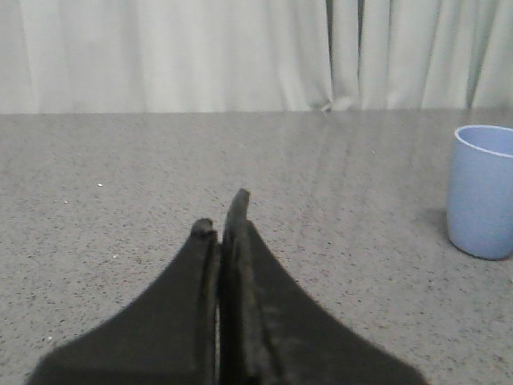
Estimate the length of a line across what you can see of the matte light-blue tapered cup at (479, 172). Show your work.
Actual size ≈ 12.2 cm
Edges: (479, 125), (479, 256)
Size in the image = 256 − 125 = 131 px
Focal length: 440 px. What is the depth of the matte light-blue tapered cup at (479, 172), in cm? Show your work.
Distance from the camera = focal length × actual size ÷ size in the image = 440 × 12.2 ÷ 131 = 41.0 cm
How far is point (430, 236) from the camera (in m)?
0.437
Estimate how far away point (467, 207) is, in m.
0.393
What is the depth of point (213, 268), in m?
0.101
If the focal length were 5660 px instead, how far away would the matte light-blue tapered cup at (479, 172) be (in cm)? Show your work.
Distance from the camera = focal length × actual size ÷ size in the image = 5660 × 12.2 ÷ 131 = 527.1 cm
